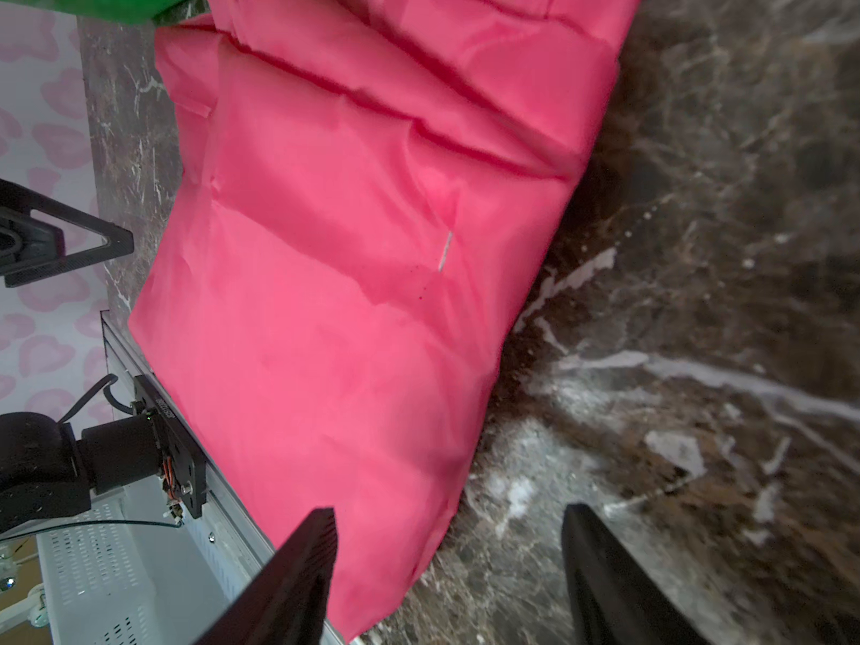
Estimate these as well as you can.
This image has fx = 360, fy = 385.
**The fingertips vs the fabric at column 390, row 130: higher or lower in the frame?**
lower

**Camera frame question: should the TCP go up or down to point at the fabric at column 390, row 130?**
up

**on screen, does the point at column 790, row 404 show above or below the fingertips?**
above

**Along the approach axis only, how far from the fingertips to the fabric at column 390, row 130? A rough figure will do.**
0.05 m

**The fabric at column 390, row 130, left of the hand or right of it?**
left

